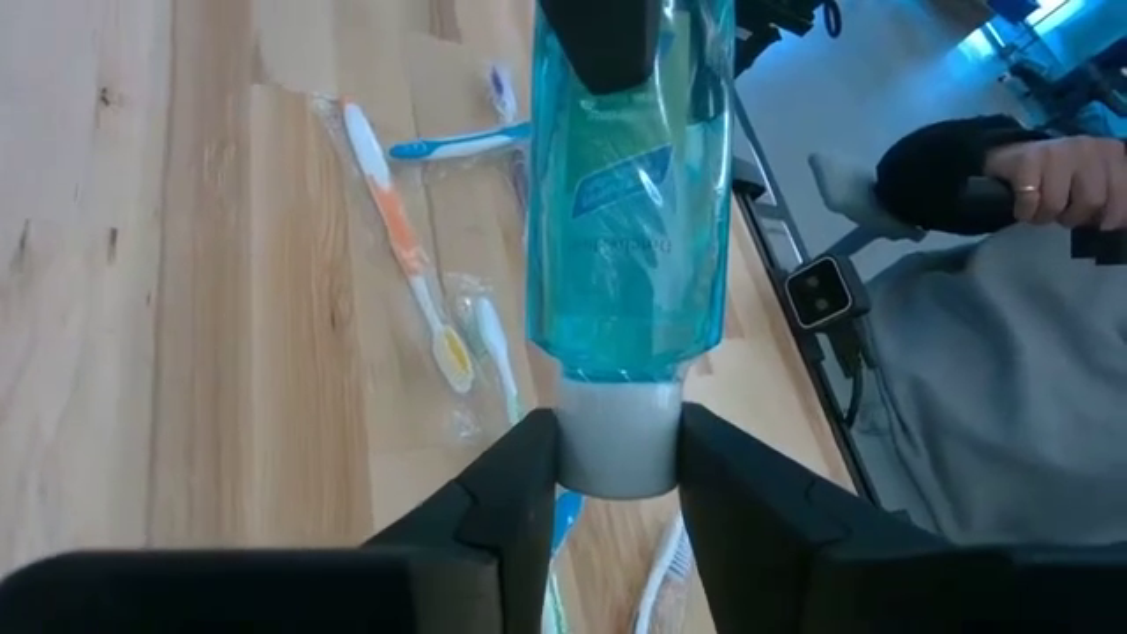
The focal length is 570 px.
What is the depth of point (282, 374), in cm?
24.0
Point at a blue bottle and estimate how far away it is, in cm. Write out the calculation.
Position in the image: (631, 129)
Edges: (529, 246), (726, 250)
Size in the image = sqrt((726 - 529)^2 + (250 - 246)^2) = 197 px
Physical size ≈ 3.5 cm
Distance = focal length * physical size / size in the image = 570 * 3.5 / 197 = 10.1 cm
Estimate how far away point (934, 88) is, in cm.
356.6
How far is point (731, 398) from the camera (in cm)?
37.0
